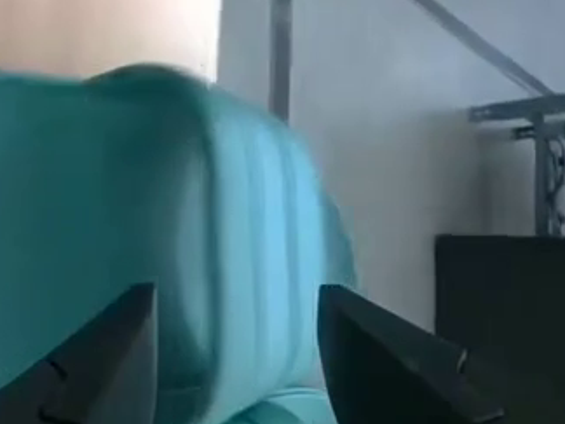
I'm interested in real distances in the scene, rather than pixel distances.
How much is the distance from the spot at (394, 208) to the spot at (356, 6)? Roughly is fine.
74 centimeters

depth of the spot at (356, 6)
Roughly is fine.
201 centimeters

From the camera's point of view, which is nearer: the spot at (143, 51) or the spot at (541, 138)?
the spot at (143, 51)

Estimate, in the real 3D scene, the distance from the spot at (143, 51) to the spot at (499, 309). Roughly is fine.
228 centimeters

